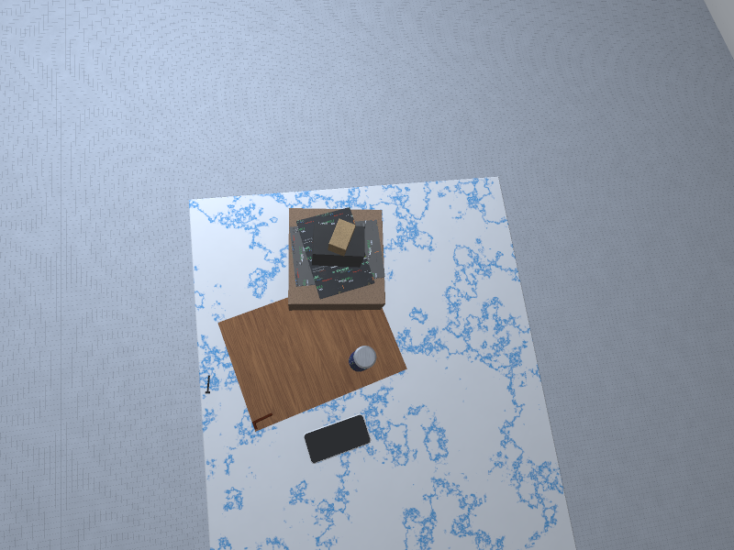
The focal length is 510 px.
**Question:** Tell me how far into the scene the point at <366, 244> sits, measured from the camera.
**Answer:** Looks like 1.27 meters.

**Question:** How far is the point at <375, 236> from me, looking through this camera?
**Answer:** About 1.28 meters.

**Question:** Which is farther from the spot the photo was taken from, the box at pixel <333, 258> or the point at <253, 229>?
**Answer:** The more distant is the point at <253, 229>.

**Question:** Report the depth value at the phone at pixel <337, 438>.
**Answer:** That's 1.24 meters.

